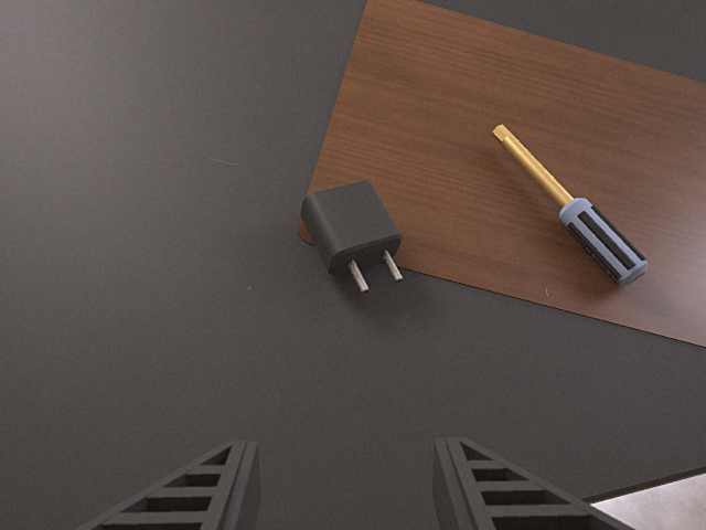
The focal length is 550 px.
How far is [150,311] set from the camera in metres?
0.25

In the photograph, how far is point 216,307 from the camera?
261 mm

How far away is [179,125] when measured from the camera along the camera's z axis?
0.32 metres

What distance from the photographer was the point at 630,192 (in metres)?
0.36

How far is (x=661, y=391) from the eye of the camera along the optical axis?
0.28 m

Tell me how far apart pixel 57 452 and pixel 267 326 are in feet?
0.32

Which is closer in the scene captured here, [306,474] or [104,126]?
[306,474]

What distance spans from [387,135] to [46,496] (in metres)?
0.26

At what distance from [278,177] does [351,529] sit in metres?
0.18

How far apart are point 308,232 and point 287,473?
119 mm

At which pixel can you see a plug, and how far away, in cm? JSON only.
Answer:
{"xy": [351, 230], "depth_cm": 27.1}

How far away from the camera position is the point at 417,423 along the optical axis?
24.8 centimetres

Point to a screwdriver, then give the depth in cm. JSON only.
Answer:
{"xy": [581, 219], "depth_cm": 31.3}

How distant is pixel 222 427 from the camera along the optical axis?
0.760 feet

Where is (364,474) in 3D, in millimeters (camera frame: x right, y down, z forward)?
(5, 88, 232)

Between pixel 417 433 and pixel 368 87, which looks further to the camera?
pixel 368 87

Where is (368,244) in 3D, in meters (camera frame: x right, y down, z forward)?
(0.008, -0.010, 0.269)

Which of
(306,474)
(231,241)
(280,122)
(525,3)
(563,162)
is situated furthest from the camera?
(525,3)

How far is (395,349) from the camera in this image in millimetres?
266
